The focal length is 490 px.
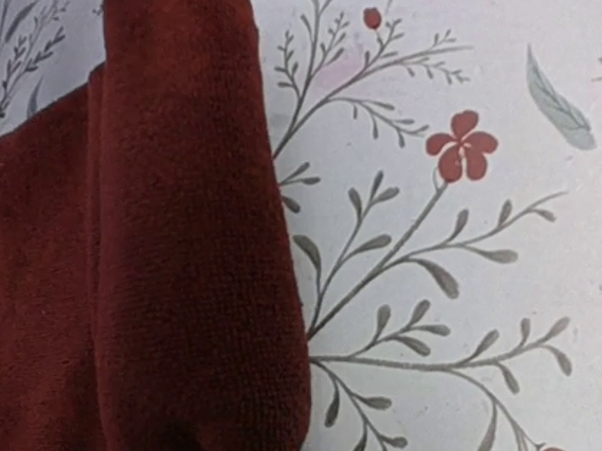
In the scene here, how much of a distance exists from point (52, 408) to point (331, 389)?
0.253 ft

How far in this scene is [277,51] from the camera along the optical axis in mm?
141

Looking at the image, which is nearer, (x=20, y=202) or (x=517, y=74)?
(x=517, y=74)

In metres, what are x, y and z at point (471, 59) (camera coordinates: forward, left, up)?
(0.121, -0.046, 0.044)

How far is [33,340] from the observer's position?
0.13 m

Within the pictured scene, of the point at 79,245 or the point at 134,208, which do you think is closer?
the point at 134,208

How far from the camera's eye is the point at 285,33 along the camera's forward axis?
142 millimetres

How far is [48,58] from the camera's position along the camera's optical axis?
0.18 meters

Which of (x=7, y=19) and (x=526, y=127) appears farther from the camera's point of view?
(x=7, y=19)

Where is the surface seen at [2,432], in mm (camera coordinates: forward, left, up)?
(120, 89, -63)

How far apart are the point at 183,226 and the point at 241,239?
1.1 centimetres

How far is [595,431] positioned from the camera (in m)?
0.09

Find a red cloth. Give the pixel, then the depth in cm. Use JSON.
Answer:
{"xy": [210, 249], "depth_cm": 8.8}

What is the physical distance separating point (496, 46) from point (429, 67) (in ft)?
0.06

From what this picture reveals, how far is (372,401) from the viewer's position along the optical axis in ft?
0.35

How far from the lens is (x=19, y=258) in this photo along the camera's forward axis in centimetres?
13.7

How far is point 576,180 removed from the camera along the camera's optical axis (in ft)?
0.34

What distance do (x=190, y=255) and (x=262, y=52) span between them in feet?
0.27
